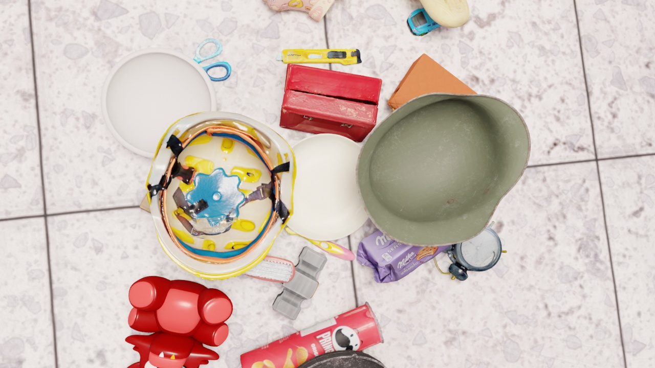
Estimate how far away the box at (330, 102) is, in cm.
78.3
